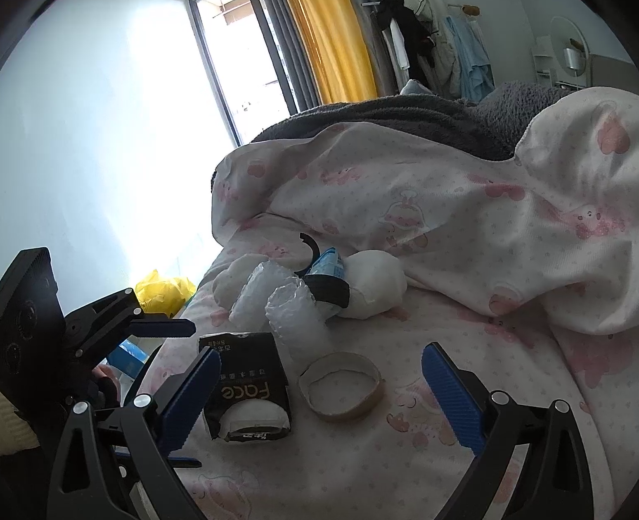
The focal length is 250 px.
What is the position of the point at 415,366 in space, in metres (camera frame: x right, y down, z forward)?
(0.066, 0.073, 0.156)

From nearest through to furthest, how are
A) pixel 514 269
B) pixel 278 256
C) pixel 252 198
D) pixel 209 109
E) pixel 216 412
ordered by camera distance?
pixel 216 412 < pixel 514 269 < pixel 278 256 < pixel 252 198 < pixel 209 109

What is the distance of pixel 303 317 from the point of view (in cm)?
15.3

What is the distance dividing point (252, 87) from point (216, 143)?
2.712ft

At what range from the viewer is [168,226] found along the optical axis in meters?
1.315

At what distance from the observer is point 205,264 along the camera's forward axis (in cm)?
137.8

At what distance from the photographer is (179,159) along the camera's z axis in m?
1.442

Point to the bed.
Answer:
(445,428)

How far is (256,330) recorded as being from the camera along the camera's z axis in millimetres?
208

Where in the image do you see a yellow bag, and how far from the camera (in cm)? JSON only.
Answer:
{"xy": [164, 290], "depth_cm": 97.9}

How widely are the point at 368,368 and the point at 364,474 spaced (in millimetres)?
71

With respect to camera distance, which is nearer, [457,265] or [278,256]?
[457,265]

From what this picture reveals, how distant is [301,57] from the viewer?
4.678 ft

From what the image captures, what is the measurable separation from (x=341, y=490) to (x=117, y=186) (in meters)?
1.440

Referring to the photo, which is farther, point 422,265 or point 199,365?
point 422,265

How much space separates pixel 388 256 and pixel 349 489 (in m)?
0.182

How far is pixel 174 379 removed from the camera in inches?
3.04

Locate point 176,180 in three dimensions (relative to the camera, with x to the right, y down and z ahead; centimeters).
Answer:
(-92.7, -52.5, 140.6)

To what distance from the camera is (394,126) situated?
0.303 metres
